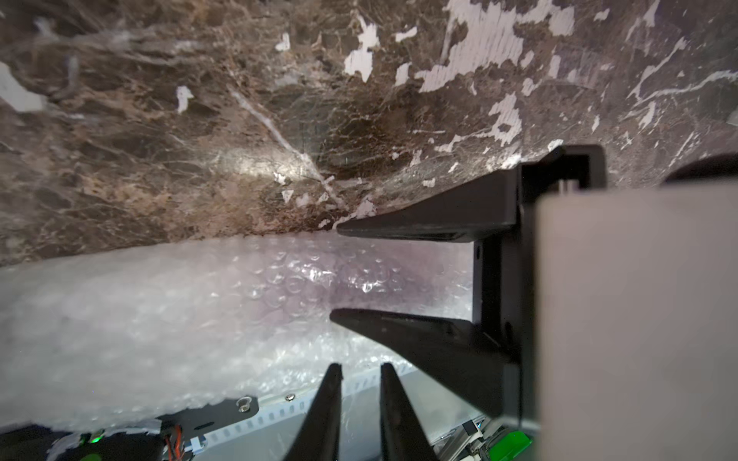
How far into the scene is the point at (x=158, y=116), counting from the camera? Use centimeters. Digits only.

10.7

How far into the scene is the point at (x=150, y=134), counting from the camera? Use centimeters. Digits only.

10.9

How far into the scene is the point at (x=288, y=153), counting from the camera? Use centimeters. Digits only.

13.5

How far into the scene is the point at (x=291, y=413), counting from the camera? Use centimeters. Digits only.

29.0

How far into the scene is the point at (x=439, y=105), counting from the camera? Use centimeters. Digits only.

15.1

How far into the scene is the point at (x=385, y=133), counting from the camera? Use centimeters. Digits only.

14.8

